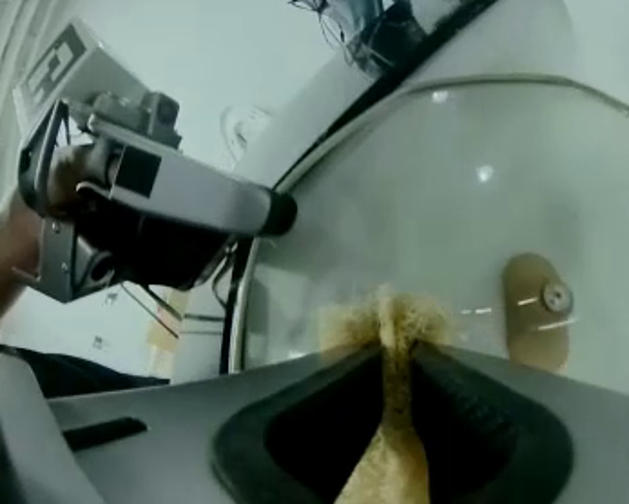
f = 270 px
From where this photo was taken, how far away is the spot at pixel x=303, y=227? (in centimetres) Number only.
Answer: 21.8
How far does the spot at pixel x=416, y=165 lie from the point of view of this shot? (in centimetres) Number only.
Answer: 18.0
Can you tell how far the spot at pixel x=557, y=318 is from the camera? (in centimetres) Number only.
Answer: 10.4
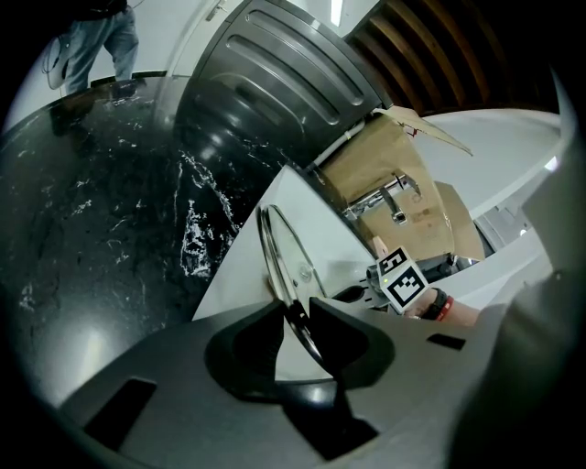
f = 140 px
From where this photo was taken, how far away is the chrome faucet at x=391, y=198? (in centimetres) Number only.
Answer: 26.5
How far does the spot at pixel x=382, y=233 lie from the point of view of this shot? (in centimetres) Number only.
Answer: 45.0
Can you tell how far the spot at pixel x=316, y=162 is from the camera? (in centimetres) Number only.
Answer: 47.6
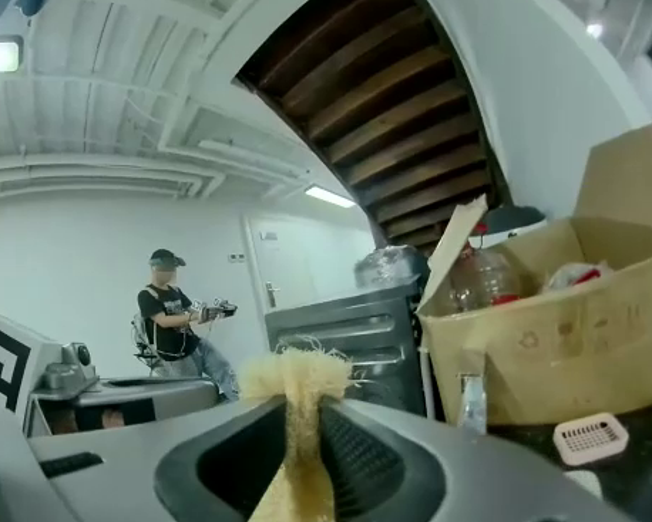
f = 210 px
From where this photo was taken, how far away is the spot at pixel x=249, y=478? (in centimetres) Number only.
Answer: 6.0
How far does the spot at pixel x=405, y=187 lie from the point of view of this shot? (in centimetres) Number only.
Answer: 188.7
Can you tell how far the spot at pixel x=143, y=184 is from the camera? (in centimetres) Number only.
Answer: 165.4
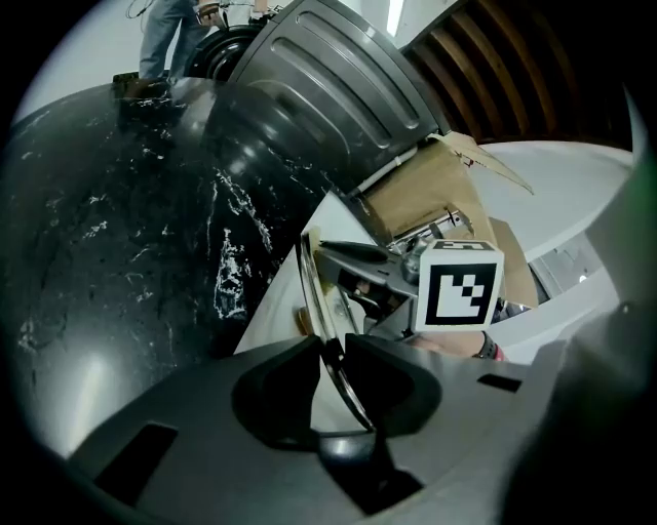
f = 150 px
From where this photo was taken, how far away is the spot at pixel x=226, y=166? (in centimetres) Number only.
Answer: 9.7
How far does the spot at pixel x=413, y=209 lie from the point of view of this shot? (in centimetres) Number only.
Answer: 35.6
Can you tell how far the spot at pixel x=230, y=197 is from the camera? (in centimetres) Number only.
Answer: 9.2
